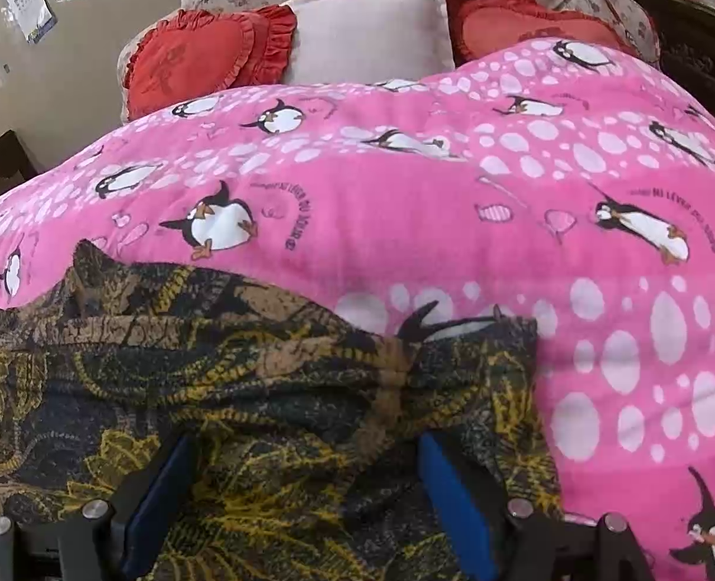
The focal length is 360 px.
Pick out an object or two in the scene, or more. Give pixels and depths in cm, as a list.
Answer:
- white pillow (367, 31): 48.2 cm

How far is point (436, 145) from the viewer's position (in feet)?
0.61

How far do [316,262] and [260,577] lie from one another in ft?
0.34

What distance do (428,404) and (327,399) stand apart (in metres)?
0.03

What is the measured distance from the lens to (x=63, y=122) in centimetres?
97.5

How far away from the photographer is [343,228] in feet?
0.44

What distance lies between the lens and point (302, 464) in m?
0.09

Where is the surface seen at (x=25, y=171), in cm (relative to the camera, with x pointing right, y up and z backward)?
(-148.5, 64.1, -109.6)

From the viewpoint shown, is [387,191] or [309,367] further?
[387,191]

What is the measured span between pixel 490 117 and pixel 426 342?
0.555 feet

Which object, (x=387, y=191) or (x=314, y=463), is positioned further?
(x=387, y=191)

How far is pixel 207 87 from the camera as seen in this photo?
0.51 m

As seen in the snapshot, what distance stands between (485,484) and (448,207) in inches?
3.68

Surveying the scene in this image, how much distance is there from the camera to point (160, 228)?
155 millimetres

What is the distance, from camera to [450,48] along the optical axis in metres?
0.51

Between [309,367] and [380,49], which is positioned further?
[380,49]

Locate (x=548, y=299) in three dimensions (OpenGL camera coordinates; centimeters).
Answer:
(6.4, -0.1, -11.0)

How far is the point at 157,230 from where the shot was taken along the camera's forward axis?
6.07 inches
